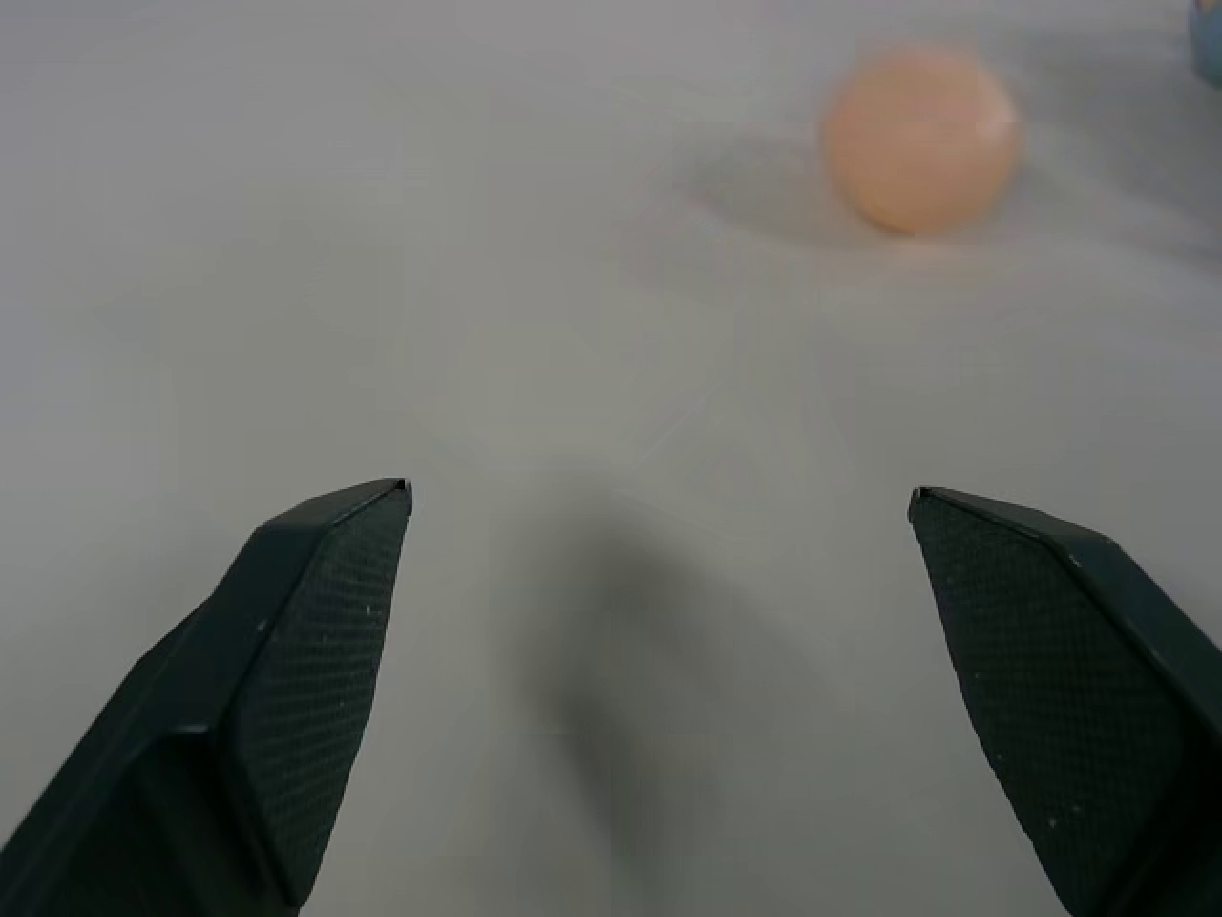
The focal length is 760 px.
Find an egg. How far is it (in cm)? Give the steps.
Location: (917, 136)
Opposite edges: (820, 140), (1020, 140)
Span in pixels = 1020 - 820 = 200 px
Actual span ≈ 4.7 cm
Depth = focal length * actual span / span in pixels = 760 * 4.7 / 200 = 17.9 cm
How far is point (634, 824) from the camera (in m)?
0.106
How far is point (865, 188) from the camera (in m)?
0.177
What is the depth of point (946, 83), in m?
0.174
